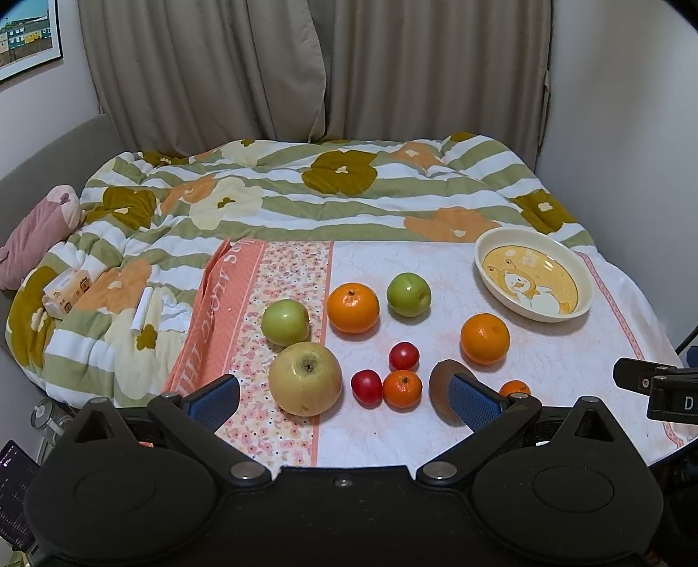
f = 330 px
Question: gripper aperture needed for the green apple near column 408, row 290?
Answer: 5.4 centimeters

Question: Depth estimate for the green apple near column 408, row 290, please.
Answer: 37.3 centimeters

